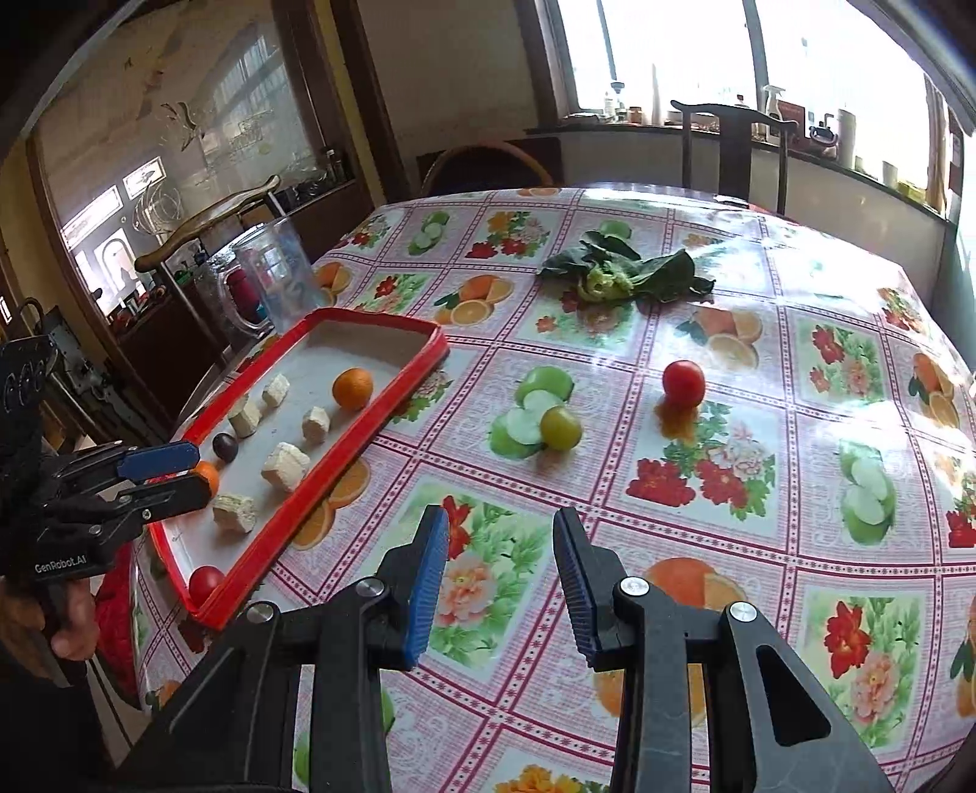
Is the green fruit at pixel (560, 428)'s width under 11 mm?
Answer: Nope
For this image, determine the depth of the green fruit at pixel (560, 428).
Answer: 223 mm, roughly.
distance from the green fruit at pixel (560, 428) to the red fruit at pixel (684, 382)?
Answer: Roughly 90 mm.
